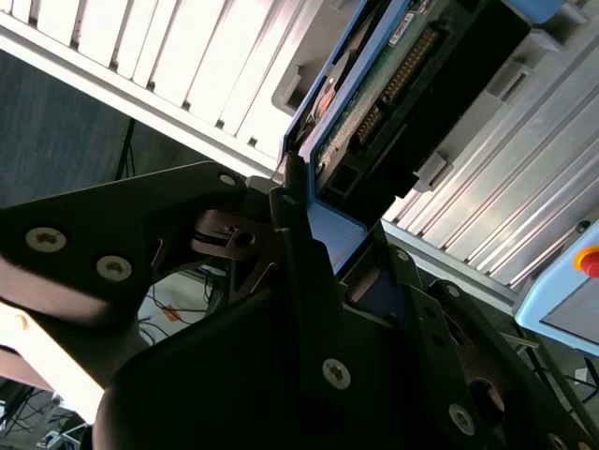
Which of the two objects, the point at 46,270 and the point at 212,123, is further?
the point at 212,123

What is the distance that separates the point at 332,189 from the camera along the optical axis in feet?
0.421

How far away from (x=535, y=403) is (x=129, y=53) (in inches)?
16.44

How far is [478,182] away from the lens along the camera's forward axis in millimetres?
428

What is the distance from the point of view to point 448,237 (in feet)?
1.537

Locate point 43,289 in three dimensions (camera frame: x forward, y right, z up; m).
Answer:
(0.063, -0.044, -0.011)

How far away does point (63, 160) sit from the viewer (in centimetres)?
133.7

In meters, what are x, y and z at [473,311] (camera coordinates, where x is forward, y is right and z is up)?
(0.115, 0.055, -0.028)

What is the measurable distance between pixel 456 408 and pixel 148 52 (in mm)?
402

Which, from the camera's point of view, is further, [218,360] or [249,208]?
[249,208]

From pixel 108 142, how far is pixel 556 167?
1.321 meters

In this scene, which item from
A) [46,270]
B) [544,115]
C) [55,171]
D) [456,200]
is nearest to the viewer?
[46,270]

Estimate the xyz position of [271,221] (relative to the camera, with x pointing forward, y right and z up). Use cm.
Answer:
(10.5, -0.7, 0.0)

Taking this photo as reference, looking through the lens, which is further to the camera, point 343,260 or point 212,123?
point 212,123

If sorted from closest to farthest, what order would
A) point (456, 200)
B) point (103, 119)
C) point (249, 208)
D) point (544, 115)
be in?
1. point (249, 208)
2. point (544, 115)
3. point (456, 200)
4. point (103, 119)

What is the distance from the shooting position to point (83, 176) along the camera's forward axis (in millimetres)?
1367

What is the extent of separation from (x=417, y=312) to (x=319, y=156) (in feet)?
0.261

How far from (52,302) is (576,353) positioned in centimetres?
227.8

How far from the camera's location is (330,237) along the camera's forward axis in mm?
133

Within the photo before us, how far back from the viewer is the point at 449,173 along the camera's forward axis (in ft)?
1.389

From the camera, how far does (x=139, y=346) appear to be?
70 mm

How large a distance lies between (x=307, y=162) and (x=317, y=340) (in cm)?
9.5

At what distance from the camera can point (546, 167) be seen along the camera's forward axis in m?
0.416
